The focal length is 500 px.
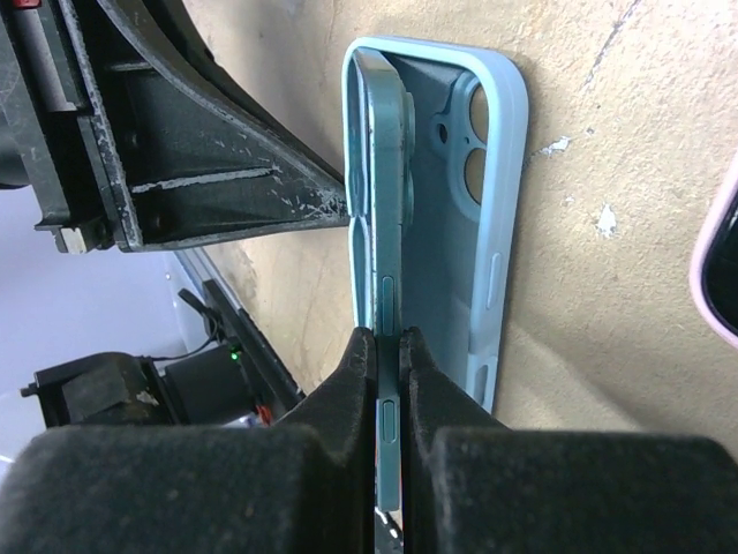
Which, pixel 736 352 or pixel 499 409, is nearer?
pixel 736 352

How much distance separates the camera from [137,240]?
0.590 feet

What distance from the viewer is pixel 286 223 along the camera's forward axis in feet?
0.622

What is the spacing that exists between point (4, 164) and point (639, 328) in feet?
0.684

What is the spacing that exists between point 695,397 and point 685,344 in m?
0.013

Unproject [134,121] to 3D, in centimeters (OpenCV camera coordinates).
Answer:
(-8.0, -5.3, 17.5)

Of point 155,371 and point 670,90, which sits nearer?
point 670,90

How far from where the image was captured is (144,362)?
39.7 cm

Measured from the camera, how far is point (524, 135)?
11.9 cm

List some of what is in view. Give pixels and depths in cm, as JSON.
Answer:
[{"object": "light blue soft phone case", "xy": [501, 230], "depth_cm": 13.0}]

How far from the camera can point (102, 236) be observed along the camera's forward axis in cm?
17.9

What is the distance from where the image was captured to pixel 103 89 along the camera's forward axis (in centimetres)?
16.2

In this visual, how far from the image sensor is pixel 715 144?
8.9cm

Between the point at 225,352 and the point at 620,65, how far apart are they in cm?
36.5

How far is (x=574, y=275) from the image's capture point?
12.6cm

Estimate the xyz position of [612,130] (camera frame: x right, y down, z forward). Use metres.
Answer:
(0.053, -0.031, 0.105)

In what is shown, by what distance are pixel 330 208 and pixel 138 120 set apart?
71mm

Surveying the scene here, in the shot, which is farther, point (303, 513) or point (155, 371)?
point (155, 371)
